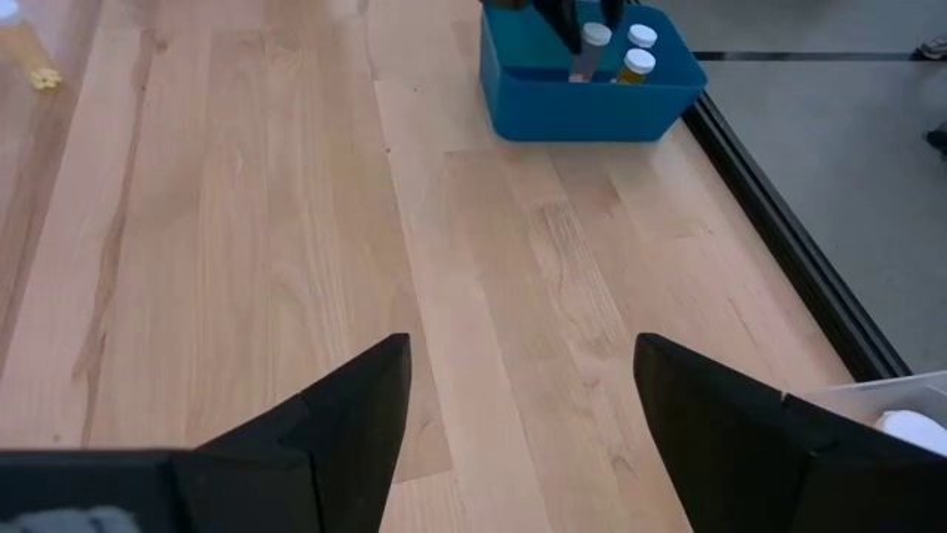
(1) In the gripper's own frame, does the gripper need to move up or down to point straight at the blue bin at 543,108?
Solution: Up
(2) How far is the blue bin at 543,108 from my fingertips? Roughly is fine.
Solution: ~33 cm
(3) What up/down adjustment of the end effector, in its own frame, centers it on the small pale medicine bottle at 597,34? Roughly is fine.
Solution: Up by 10 cm
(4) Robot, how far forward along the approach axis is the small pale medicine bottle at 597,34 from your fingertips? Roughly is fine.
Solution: ~37 cm
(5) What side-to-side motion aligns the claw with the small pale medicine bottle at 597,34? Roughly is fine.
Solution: Right by 10 cm
